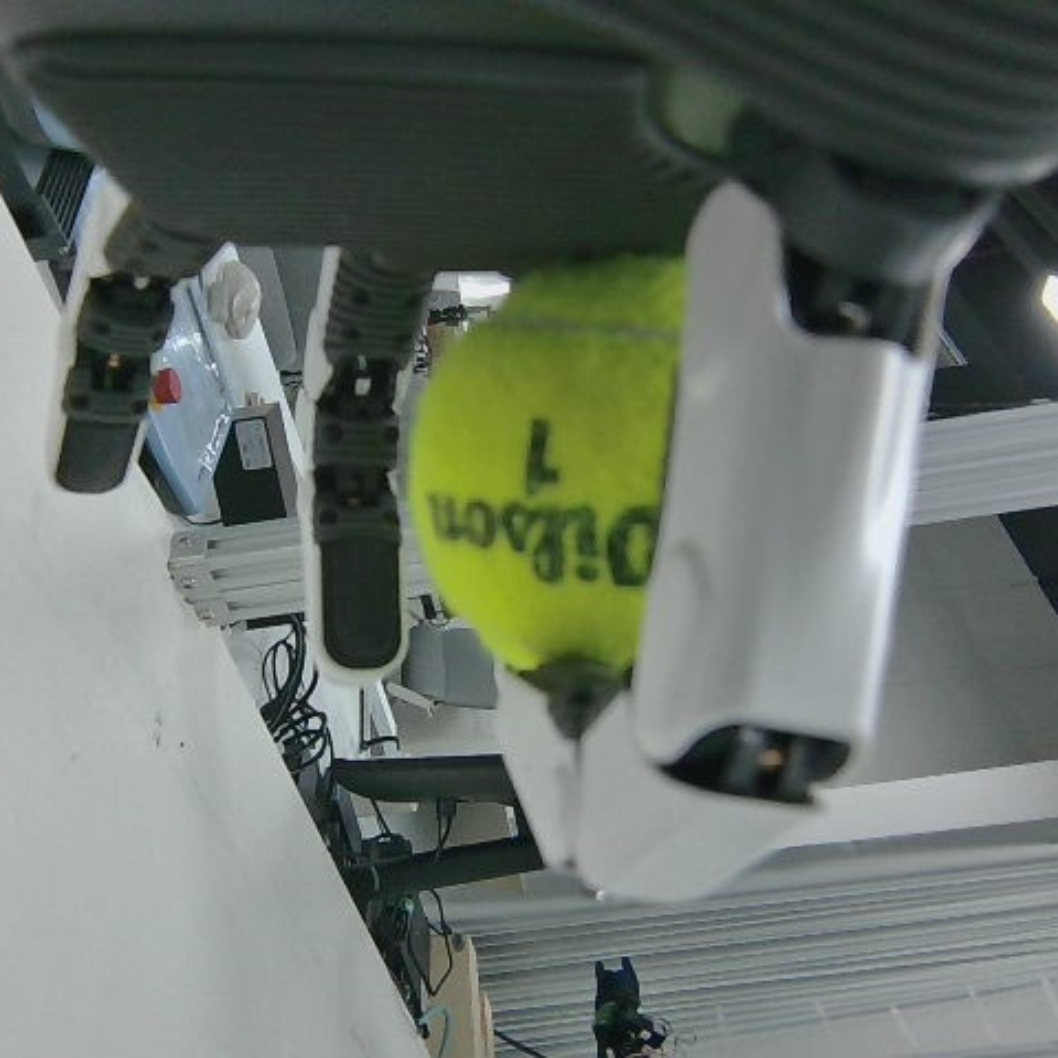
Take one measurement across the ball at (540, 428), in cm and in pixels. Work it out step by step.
True size ≈ 4.7 cm
Edge pixels: (509, 674), (561, 269)
Size in the image = √((561 - 509)² + (674 - 269)²) = 408 px
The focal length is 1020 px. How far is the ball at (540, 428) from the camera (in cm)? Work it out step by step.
Distance = focal length · true size / size in the image = 1020 · 4.7 / 408 = 11.8 cm
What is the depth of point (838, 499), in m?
0.077
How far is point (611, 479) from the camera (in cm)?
10.7
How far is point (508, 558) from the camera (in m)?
0.113
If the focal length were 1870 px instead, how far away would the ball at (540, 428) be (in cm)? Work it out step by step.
Distance = focal length · true size / size in the image = 1870 · 4.7 / 408 = 21.5 cm
